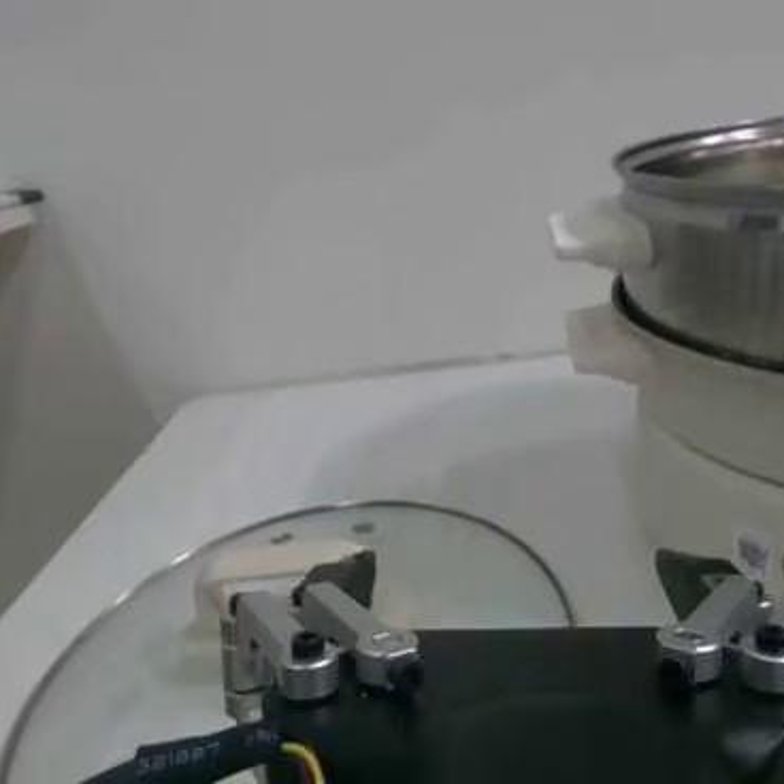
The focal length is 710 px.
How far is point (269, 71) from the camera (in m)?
0.606
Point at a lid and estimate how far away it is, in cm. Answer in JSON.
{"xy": [126, 693], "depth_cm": 36.4}
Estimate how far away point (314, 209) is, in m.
0.656
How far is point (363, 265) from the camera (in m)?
0.679
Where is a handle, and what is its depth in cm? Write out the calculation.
Location: (599, 235)
Endpoints: (555, 247), (649, 228)
Span in the image = sqrt((649 - 555)^2 + (247 - 228)^2) = 96 px
Real span ≈ 4.5 cm
Depth = focal length * real span / span in the image = 710 * 4.5 / 96 = 33.3 cm
